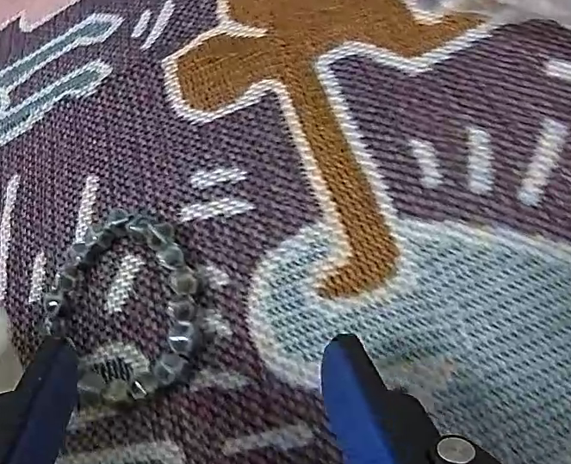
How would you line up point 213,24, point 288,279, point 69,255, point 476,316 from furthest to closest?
point 213,24 → point 69,255 → point 288,279 → point 476,316

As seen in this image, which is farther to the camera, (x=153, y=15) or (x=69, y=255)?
(x=153, y=15)

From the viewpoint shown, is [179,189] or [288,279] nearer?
[288,279]

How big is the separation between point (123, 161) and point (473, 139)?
13.0 cm

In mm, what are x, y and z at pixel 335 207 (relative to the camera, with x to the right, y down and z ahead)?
(16, -7, 166)

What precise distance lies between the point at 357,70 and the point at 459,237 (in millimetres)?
75

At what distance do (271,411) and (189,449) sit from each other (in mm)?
27

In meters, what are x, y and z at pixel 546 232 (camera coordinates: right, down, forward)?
(0.077, 0.001, 0.143)

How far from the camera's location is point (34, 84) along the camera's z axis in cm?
24.4

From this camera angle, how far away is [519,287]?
0.138 meters

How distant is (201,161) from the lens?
18.9 cm

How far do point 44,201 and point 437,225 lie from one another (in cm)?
15.4

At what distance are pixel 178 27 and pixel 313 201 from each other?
0.117 metres

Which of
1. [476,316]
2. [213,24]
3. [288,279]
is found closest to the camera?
[476,316]

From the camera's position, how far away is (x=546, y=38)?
0.171 m

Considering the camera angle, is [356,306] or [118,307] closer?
[356,306]

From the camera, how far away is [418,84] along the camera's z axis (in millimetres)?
178

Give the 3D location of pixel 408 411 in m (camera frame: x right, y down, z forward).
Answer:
(0.024, 0.033, 0.094)

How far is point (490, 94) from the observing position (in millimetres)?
168

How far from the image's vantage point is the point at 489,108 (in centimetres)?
16.6

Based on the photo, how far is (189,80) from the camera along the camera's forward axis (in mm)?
209

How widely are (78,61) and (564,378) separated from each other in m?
0.243

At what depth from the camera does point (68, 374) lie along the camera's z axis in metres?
0.108
